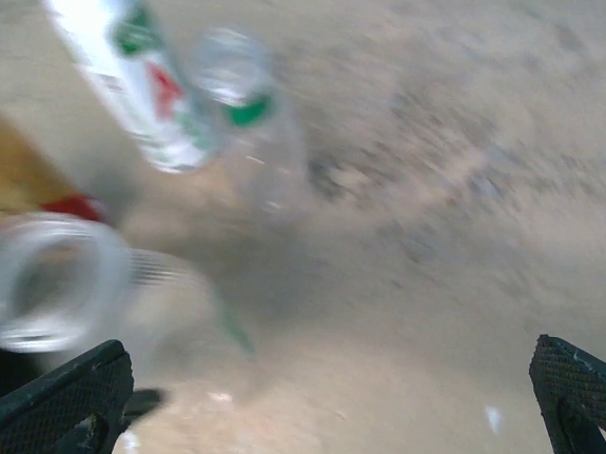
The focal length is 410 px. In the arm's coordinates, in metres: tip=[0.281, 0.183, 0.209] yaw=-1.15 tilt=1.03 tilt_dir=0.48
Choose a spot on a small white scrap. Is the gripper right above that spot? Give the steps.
Small white scrap: at (494, 415)
Spot straight below the gripper: (363, 429)
Offset right in the picture ≈ 0.084 m
Offset up in the picture ≈ 0.007 m
Picture right, in the arm's axes = (cos(yaw), sin(yaw)) = (cos(-1.15), sin(-1.15)) = (0.408, -0.913)
Picture up, in the arm's axes = (-sin(yaw), cos(yaw)) = (0.913, 0.408)
Move = offset right × picture right + offset up × picture up = 0.084 × (0.408, -0.913) + 0.007 × (0.913, 0.408) = (0.041, -0.074) m
Goal = tip + move = (0.281, 0.183) + (0.041, -0.074) = (0.322, 0.109) m
Distance to move = √(0.041² + (-0.074)²) = 0.085 m
Lined up (within 0.02 m)? 0.085 ≥ 0.02, so no
